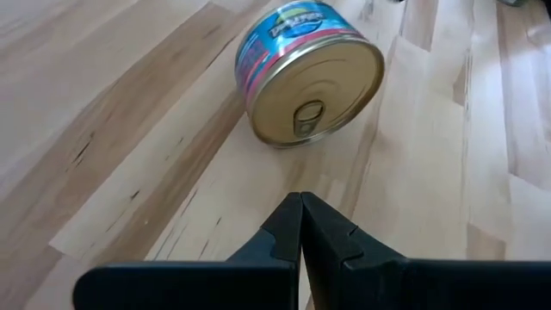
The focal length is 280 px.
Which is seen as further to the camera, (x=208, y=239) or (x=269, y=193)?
(x=269, y=193)

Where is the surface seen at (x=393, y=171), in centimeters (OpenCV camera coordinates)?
(8.8, 1.1, 21.2)

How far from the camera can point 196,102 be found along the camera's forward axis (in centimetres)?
20.1

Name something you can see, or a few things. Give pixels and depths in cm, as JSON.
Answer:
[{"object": "tin", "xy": [306, 69], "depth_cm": 13.7}]

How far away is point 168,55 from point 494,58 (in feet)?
1.208

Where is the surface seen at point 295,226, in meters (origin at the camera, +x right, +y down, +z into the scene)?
(0.005, 0.018, 0.075)

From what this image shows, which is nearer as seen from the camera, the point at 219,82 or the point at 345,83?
the point at 345,83

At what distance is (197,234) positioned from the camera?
0.157 meters

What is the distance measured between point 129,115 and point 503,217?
285 mm

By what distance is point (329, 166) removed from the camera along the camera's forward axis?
0.657ft

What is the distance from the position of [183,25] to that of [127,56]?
0.189 feet

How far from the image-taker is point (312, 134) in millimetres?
192

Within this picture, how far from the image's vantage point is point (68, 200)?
15.0cm

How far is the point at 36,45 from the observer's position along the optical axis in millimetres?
193

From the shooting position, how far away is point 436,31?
333 millimetres

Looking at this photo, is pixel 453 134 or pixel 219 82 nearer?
pixel 219 82

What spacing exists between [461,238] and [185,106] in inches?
8.55

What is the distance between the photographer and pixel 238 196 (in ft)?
0.569
